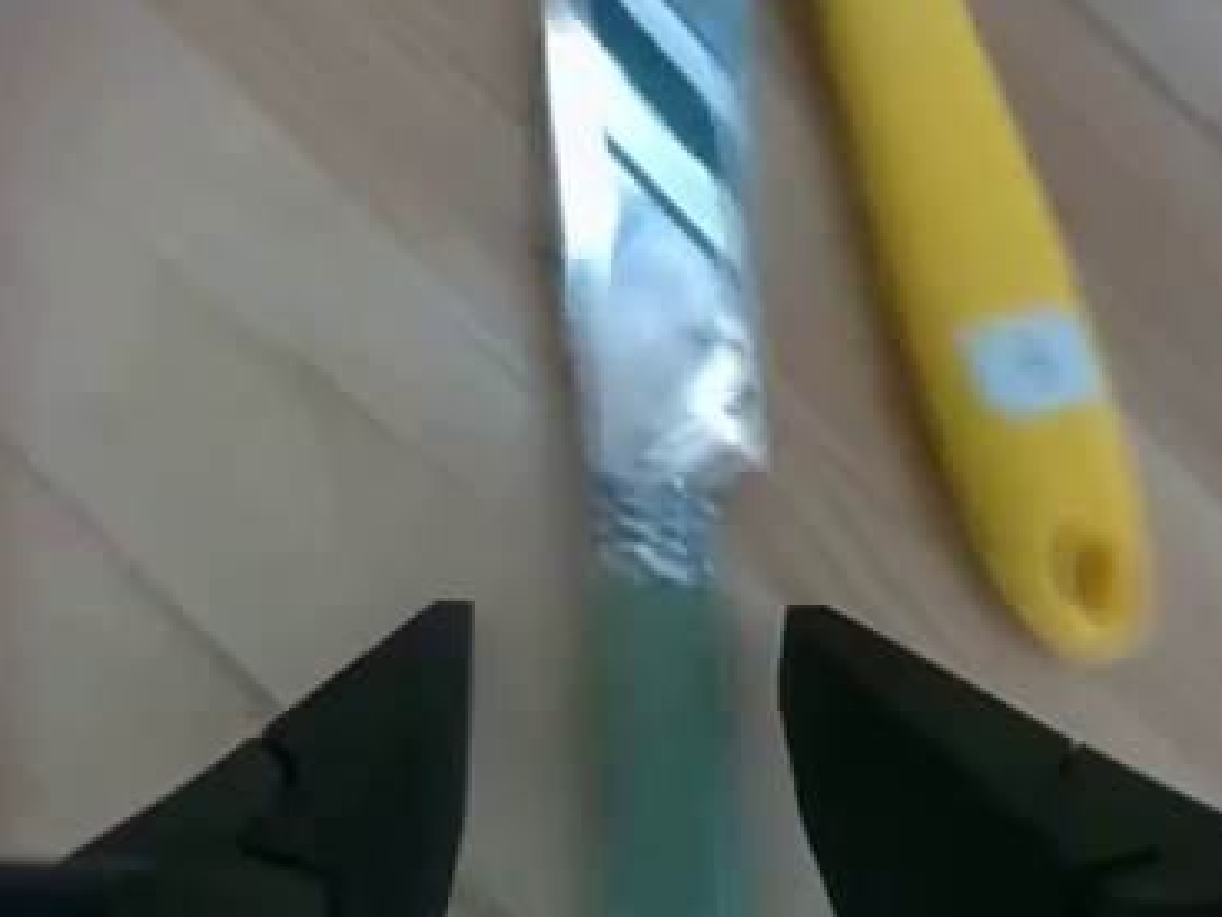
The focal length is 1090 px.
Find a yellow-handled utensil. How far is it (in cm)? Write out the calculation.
Pixel: (964, 257)
Endpoints: (882, 283), (1055, 225)
Span in the image = √((1055 − 882)² + (283 − 225)²) = 182 px
Real span ≈ 1.9 cm
Depth = focal length × real span / span in the image = 1090 × 1.9 / 182 = 11.4 cm
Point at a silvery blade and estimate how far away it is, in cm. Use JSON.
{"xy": [642, 460], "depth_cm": 11.4}
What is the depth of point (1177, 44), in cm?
13.0
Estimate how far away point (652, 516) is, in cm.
11.6
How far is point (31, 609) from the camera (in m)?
0.111
